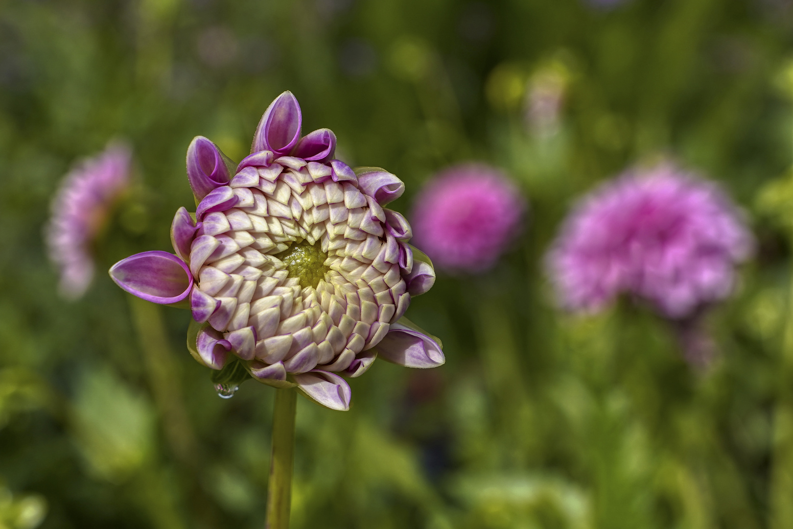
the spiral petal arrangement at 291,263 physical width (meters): 0.066
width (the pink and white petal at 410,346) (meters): 0.009
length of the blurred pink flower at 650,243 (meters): 0.089
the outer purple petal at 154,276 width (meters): 0.011
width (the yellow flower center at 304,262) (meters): 0.010
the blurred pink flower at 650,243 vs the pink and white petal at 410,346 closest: pink and white petal
